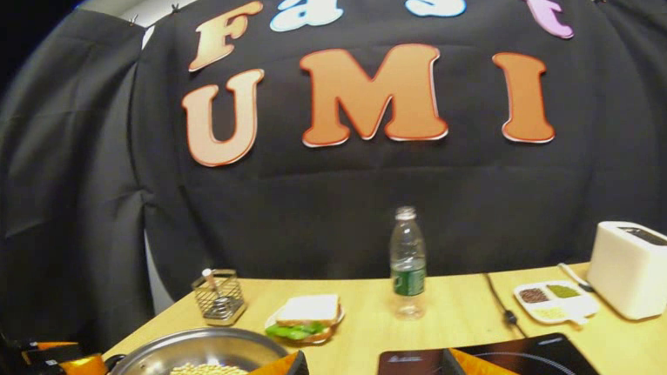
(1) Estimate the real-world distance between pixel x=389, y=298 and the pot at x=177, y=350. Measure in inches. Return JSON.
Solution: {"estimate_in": 17.8}
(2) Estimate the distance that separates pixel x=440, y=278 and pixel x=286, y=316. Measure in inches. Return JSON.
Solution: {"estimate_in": 14.9}
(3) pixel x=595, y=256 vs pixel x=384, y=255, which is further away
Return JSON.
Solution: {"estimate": "pixel x=384, y=255"}
